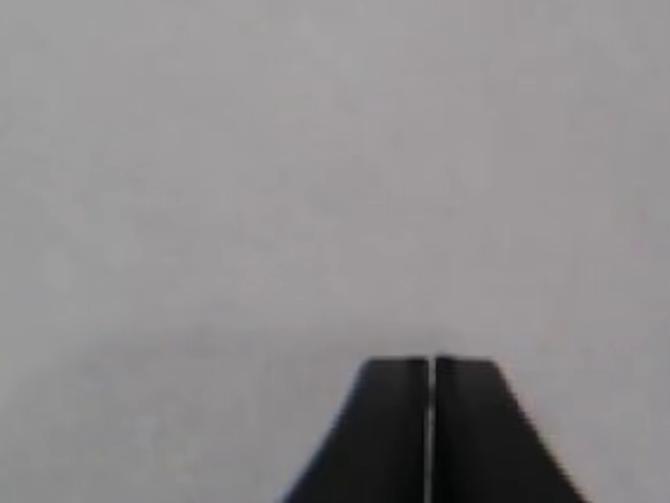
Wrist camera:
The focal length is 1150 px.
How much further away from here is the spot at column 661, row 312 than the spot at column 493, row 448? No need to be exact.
The spot at column 661, row 312 sits 12 centimetres further back.

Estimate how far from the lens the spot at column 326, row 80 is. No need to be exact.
I'd say 23 centimetres.

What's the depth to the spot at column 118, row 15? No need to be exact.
The depth is 23 centimetres.

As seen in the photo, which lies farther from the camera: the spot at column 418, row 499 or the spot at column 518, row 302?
Looks like the spot at column 518, row 302.

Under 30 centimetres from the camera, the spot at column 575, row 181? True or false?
True.

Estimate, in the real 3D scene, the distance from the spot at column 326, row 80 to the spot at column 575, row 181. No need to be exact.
Around 5 centimetres.

